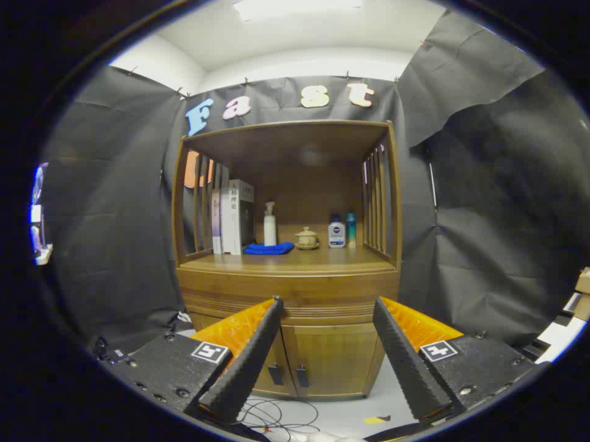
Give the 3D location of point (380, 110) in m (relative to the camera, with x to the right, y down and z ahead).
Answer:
(0.512, -0.833, 1.002)

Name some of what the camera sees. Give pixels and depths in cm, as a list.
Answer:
- squat white-and-blue bottle [336, 234]: 70.8 cm
- small lidded pot [306, 239]: 67.8 cm
- wooden cabinet [291, 288]: 40.7 cm
- countertop [291, 261]: 52.7 cm
- white pump bottle [270, 225]: 72.5 cm

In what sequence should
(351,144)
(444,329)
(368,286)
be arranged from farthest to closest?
(351,144)
(368,286)
(444,329)

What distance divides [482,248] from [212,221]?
1054 mm

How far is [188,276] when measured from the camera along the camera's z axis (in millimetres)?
441

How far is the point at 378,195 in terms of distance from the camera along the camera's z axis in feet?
1.698

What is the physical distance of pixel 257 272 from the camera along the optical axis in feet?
1.413

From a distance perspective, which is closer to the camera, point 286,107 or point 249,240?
point 249,240

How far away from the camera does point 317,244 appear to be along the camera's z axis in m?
0.702

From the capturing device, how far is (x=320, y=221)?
74.8 centimetres

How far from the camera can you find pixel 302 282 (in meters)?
0.403

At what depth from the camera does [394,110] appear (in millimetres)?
968

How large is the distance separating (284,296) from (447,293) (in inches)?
30.80

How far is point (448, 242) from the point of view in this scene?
73.5 cm

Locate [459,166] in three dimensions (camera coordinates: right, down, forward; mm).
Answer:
(757, -307, 656)

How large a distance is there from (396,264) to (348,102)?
3.964 feet

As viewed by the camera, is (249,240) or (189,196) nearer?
(249,240)

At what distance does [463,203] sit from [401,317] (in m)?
0.927
